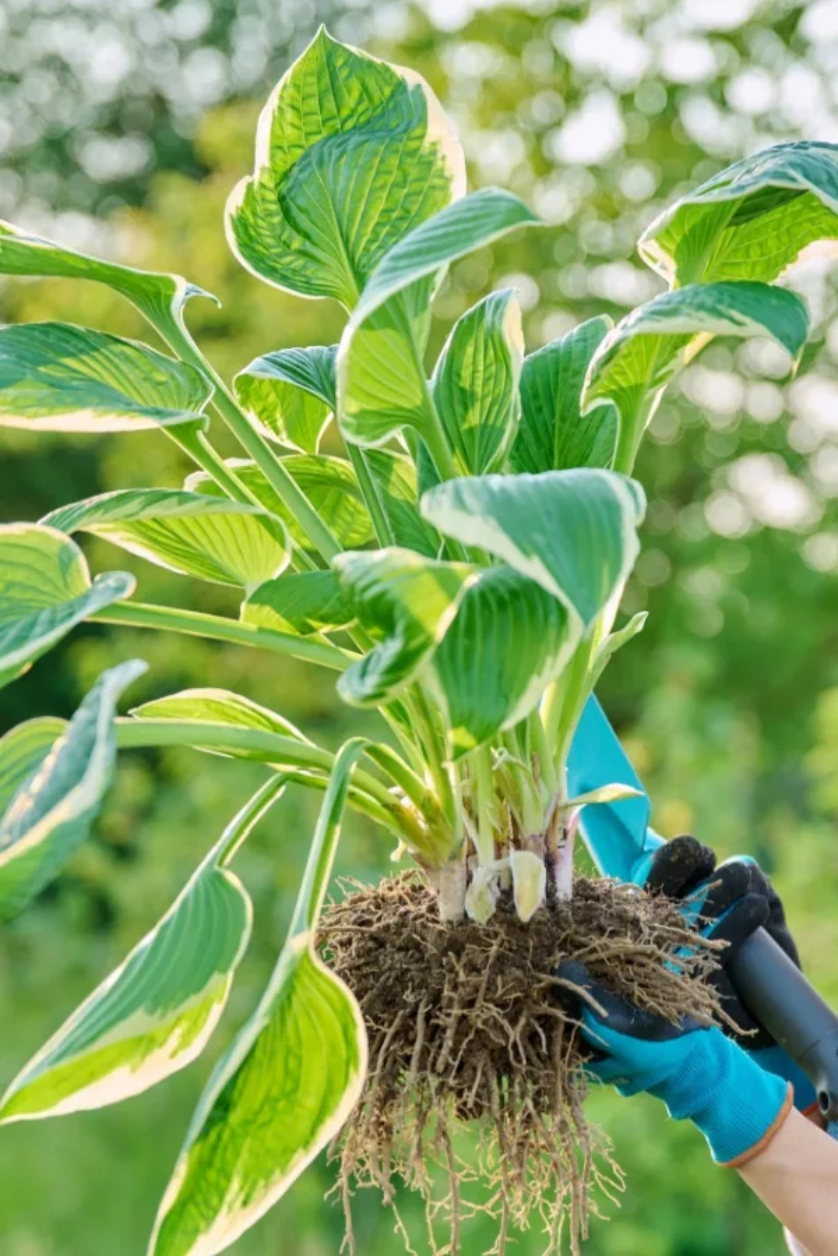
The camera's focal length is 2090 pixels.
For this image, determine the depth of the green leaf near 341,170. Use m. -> 1.207 m
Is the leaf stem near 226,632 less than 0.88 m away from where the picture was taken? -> no
